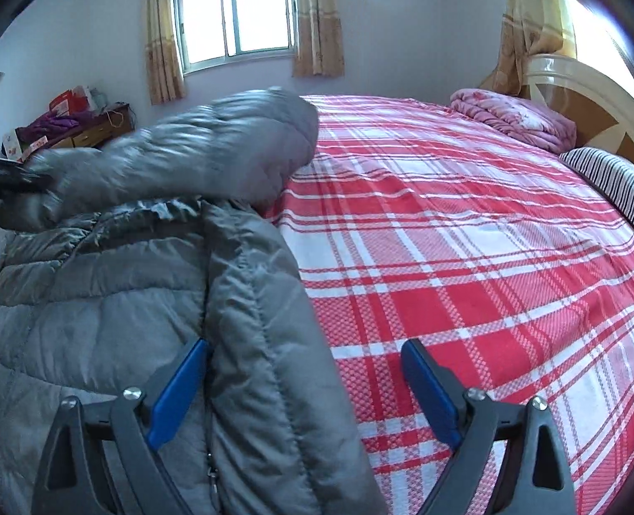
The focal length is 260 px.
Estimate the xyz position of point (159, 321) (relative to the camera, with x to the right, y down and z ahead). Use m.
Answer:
(-0.082, 0.033, 0.114)

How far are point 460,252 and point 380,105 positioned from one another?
817mm

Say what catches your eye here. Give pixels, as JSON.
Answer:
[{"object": "folded pink quilt", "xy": [515, 114]}, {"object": "headboard", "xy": [594, 107]}, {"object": "striped pillow", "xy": [611, 181]}]

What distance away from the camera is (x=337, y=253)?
17.2 centimetres

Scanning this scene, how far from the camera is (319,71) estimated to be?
159.8 cm

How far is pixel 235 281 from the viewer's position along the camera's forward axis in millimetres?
118

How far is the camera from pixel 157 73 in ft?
4.587

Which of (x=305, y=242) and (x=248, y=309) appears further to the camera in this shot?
(x=305, y=242)

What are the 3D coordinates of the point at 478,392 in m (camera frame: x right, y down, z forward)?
(0.055, 0.044, 0.065)

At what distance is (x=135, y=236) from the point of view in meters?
0.162

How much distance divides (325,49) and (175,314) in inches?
82.28

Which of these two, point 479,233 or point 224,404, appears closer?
point 224,404

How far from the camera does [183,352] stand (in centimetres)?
8.9

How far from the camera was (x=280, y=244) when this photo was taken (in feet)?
0.460

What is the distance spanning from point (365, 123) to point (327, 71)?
157.2 centimetres

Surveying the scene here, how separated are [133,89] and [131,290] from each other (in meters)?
2.527

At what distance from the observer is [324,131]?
0.436 m

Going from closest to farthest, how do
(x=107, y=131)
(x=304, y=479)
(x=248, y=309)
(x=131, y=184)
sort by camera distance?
(x=304, y=479) < (x=248, y=309) < (x=131, y=184) < (x=107, y=131)
